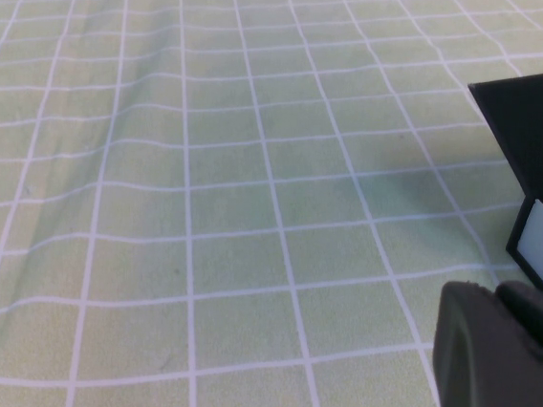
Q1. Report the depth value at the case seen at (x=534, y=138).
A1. 10.6 in.

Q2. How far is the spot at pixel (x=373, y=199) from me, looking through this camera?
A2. 12.9 in.

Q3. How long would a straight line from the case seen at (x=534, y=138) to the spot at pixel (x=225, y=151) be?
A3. 7.0 in.

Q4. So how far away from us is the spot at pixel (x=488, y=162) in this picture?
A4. 13.8 in.

